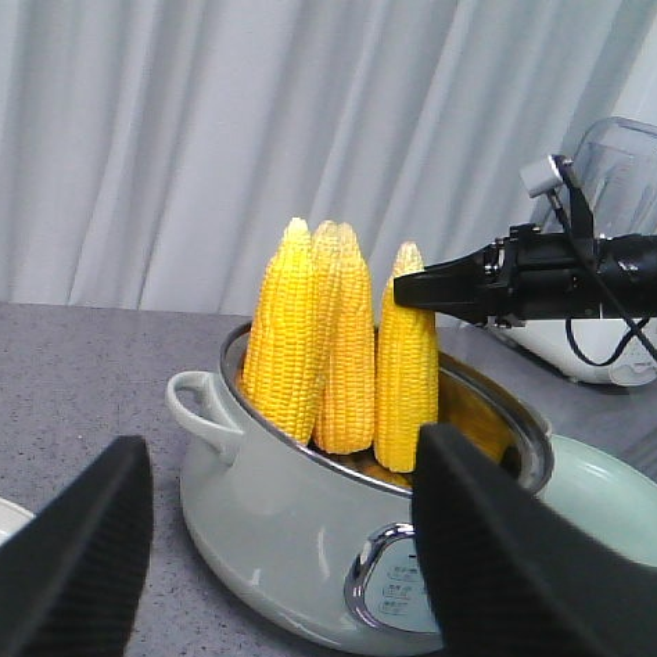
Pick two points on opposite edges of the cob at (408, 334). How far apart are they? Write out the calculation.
Real size ≈ 18.2 cm
Endpoints: (405, 472), (410, 243)
Size in pixels = √((410 - 405)² + (472 - 243)²) = 229 px
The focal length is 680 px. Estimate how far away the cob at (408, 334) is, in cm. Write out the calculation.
Distance = focal length · real size / size in pixels = 680 · 18.2 / 229 = 54.0 cm
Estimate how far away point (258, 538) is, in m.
0.407
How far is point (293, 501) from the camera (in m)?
0.393
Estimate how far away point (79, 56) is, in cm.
68.4
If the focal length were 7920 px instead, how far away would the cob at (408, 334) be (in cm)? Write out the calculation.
Distance = focal length · real size / size in pixels = 7920 · 18.2 / 229 = 629.4 cm
